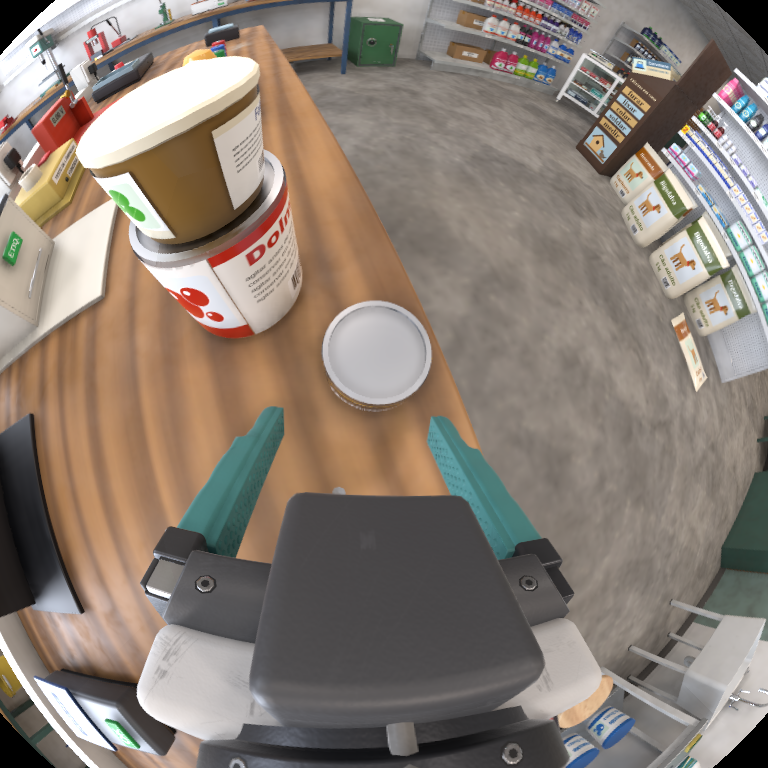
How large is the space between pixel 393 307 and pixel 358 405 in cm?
7.4

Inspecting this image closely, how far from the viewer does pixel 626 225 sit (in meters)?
1.75

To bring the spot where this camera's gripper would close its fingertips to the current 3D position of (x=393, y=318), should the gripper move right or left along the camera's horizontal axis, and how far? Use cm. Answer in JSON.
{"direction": "right", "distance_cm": 2.2}

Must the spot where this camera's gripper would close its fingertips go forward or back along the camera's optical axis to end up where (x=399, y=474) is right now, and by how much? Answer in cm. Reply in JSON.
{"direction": "forward", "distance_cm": 5.1}

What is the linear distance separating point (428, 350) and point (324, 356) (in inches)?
2.82

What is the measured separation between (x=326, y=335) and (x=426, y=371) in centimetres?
7.2

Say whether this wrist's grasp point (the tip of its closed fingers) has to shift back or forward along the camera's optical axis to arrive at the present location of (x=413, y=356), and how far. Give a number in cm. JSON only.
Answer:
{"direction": "forward", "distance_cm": 4.4}

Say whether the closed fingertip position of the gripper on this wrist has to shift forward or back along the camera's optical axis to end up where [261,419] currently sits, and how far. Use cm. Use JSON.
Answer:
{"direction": "back", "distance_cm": 2.6}

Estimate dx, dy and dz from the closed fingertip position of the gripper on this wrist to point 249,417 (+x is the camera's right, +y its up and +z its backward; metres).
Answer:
(-0.086, -0.002, -0.046)

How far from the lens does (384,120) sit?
5.220ft

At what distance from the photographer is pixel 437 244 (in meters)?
1.35

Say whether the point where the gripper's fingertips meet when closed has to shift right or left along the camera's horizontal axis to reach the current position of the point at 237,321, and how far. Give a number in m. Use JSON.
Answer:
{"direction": "left", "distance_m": 0.088}

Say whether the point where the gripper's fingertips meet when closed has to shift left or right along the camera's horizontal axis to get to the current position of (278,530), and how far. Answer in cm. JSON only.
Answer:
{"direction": "left", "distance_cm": 6.2}

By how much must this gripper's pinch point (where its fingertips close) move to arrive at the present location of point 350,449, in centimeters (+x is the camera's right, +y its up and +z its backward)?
(-1.0, -2.5, -5.1)

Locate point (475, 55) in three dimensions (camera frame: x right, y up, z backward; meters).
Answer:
(1.062, 3.813, -1.921)

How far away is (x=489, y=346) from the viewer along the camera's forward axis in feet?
4.14

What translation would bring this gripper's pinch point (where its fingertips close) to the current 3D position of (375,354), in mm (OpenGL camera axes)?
(9, 43, -41)

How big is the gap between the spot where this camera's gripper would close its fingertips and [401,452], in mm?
68

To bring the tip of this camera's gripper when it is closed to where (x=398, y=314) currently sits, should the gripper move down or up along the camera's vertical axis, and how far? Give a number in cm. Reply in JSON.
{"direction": "up", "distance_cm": 7.3}

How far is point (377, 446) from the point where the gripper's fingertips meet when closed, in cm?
5.9
